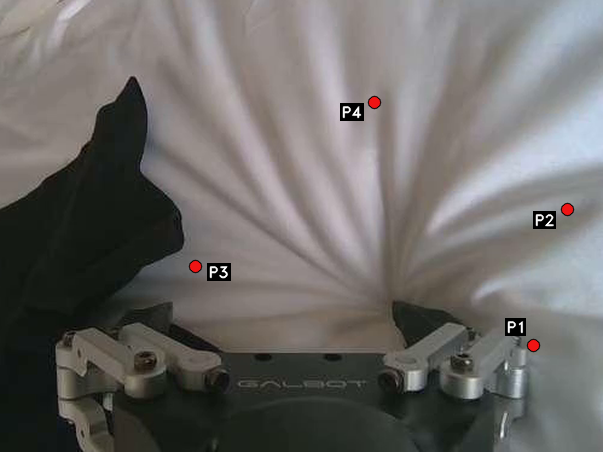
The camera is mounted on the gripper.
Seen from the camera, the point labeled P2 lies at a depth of eighteen centimetres.
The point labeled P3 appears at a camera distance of twenty-three centimetres.
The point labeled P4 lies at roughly twenty-two centimetres from the camera.
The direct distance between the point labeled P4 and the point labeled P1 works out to twelve centimetres.
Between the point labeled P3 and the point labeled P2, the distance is sixteen centimetres.
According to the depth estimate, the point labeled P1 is seventeen centimetres from the camera.
